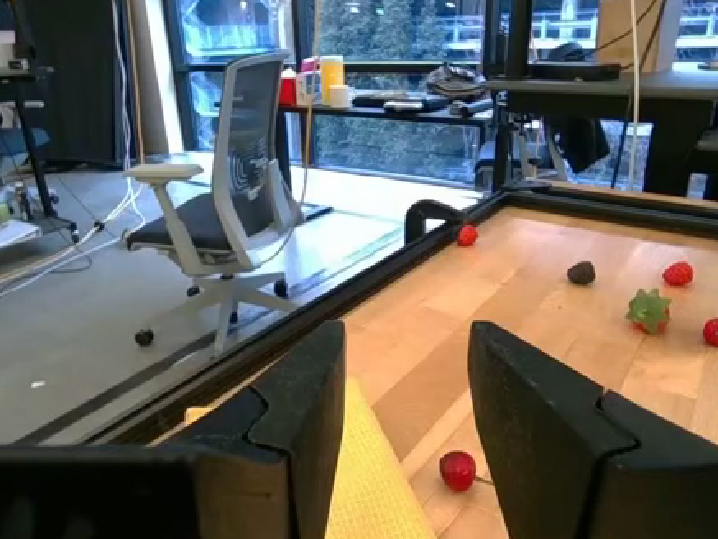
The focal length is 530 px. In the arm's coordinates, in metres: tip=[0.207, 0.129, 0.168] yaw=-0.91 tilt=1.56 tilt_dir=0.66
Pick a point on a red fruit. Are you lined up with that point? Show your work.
Red fruit: pixel (455, 464)
Where the gripper would land if lowered straight down: below the picture
Gap right in the picture ≈ 0.045 m
Gap up in the picture ≈ 0.155 m
Picture right, in the arm's axes = (cos(yaw), sin(yaw)) = (cos(-0.91), sin(-0.91)) = (0.614, -0.790)
Picture up, in the arm's axes = (-sin(yaw), cos(yaw)) = (0.790, 0.614)
Move = gap right · picture right + gap up · picture up = 0.045 · (0.614, -0.790) + 0.155 · (0.790, 0.614) = (0.150, 0.060) m
Target = tip + move = (0.207, 0.129) + (0.150, 0.060) = (0.357, 0.189) m
Distance to move = √(0.150² + 0.060²) = 0.162 m
Lined up (within 0.02 m)? 0.162 ≥ 0.02, so no
